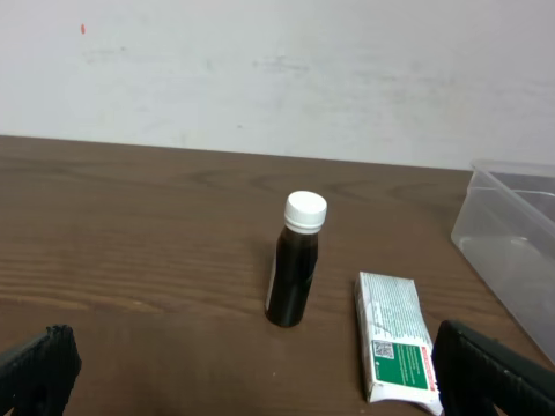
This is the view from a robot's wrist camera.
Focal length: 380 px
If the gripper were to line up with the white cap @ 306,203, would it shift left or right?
Right.

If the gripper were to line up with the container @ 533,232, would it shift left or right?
Right.

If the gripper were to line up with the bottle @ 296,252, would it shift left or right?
Right.

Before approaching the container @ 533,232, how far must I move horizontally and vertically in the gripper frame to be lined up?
Right 25.3 centimetres / down 9.1 centimetres.

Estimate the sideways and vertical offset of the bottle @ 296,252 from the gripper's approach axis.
Right 3.7 centimetres / down 8.1 centimetres.

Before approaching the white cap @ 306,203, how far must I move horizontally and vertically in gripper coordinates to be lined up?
Right 4.3 centimetres / down 4.4 centimetres.

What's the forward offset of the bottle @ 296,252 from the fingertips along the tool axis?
16.7 centimetres.

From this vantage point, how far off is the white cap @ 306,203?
27.1 centimetres.

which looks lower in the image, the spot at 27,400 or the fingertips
The spot at 27,400.

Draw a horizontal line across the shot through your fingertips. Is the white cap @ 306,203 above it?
Yes.

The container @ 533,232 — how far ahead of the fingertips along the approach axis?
21.5 centimetres.

